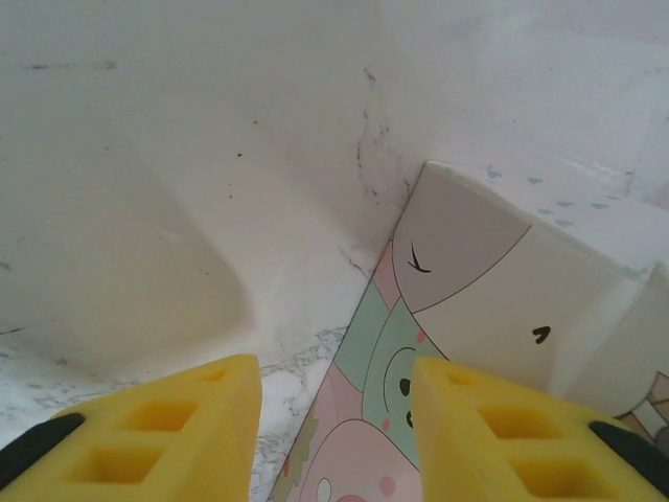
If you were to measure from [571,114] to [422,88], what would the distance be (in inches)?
2.42

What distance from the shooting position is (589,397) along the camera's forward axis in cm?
6.8

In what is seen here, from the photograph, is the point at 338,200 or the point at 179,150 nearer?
the point at 179,150

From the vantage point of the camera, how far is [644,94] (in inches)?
5.37

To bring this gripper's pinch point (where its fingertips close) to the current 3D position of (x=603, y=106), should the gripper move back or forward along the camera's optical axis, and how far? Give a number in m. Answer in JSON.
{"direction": "forward", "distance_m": 0.033}

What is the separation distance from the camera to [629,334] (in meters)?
0.064

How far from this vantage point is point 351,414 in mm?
116

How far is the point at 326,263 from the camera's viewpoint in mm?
103

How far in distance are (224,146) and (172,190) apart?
0.012 m

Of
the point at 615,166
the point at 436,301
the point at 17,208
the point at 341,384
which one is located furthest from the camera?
the point at 615,166

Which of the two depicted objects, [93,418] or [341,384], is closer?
[93,418]

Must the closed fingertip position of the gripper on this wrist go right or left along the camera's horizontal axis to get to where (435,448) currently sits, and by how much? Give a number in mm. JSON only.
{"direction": "right", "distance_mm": 18}

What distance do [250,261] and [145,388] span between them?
32 mm

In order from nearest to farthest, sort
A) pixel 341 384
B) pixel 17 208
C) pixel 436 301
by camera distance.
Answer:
pixel 17 208 → pixel 436 301 → pixel 341 384

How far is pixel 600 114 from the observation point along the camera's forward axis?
0.129 m

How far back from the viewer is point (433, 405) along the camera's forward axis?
7.4 cm

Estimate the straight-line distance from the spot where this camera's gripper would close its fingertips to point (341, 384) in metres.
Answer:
0.028

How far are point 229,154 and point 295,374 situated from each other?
0.072m

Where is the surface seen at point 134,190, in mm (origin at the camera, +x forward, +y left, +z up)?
(70, 34, 10)

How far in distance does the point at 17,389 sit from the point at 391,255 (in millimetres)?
86

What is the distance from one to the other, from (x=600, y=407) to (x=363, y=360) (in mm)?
59

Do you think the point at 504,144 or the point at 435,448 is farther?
the point at 504,144

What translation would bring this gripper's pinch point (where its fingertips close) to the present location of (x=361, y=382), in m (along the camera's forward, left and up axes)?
(0.018, -0.007, -0.007)

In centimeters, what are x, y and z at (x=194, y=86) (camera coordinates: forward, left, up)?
(6.6, 2.2, 2.7)

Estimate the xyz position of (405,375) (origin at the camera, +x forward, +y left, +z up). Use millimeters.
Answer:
(99, -18, -31)

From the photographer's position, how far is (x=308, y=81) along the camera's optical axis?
75 mm

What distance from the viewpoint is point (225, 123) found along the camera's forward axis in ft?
0.235
